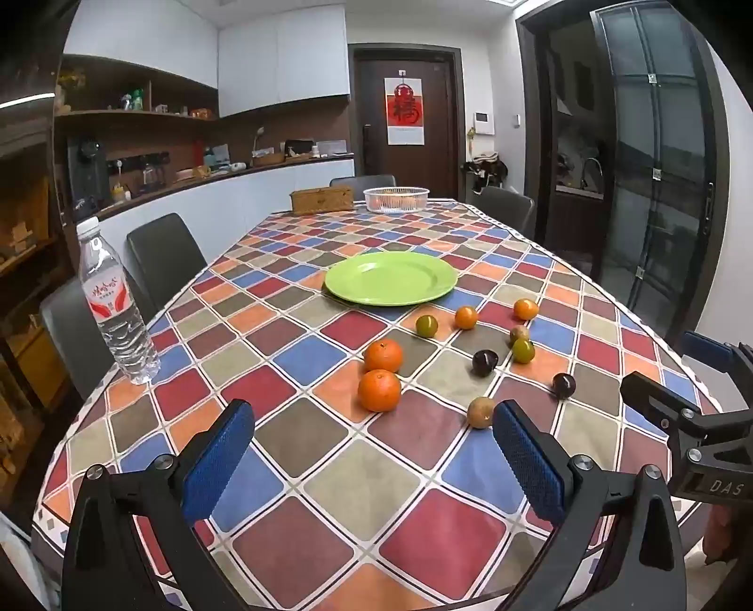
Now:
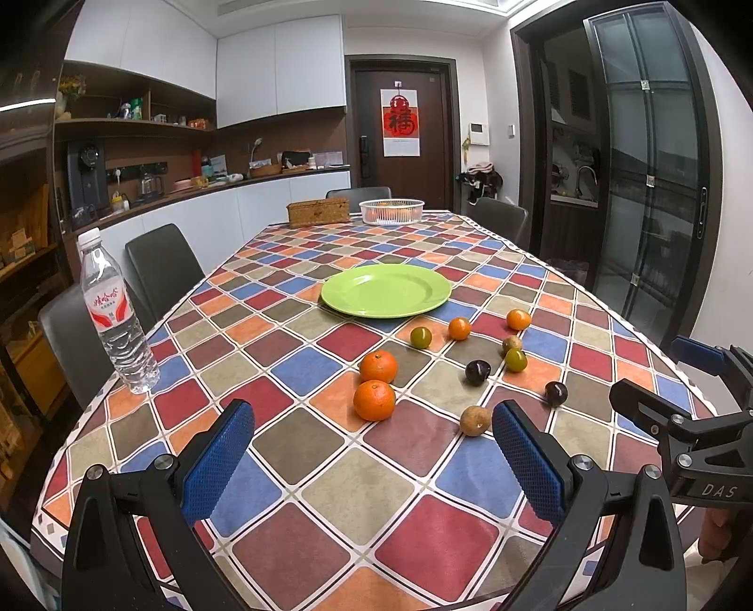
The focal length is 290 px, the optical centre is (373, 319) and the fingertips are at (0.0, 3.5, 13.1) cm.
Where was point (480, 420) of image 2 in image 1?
[488, 412]
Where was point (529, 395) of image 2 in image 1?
[537, 387]
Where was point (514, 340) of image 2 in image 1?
[521, 330]
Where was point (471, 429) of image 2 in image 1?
[479, 421]
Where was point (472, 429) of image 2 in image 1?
[479, 421]
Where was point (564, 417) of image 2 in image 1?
[572, 410]
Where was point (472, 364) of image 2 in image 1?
[479, 353]
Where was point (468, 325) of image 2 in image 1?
[475, 314]
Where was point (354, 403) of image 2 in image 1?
[358, 393]
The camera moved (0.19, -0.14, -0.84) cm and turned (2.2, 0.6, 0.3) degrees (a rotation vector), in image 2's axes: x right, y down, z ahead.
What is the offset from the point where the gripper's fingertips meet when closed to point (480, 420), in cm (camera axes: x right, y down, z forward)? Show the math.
Same point in image 1: (488, 412)
Lens distortion: small
With the camera's turn undone = (488, 412) rotated by (-2.2, -0.6, -0.3) degrees = (487, 423)
Shift in x = 487 - 480 = 7 px, too small to triangulate
Depth ≈ 22.7 cm
Right of the camera ≈ 9.2 cm
Down from the camera ≈ 8.8 cm
From the fingertips = (right, down, depth) - fingertips = (9.2, 8.8, 22.7) - (0.0, 3.5, 13.1) = (9.2, 5.3, 9.6) cm
Would closing now pinch that exact spot? no
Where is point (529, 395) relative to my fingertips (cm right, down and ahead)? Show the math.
Same point in image 1: (537, 387)
Lens distortion: too large to triangulate
Depth ≈ 27.3 cm
Right of the camera ≈ 16.9 cm
Down from the camera ≈ 8.2 cm
From the fingertips = (right, down, depth) - fingertips = (16.9, 8.2, 27.3) - (0.0, 3.5, 13.1) = (16.9, 4.7, 14.2) cm
Would closing now pinch that exact spot? no
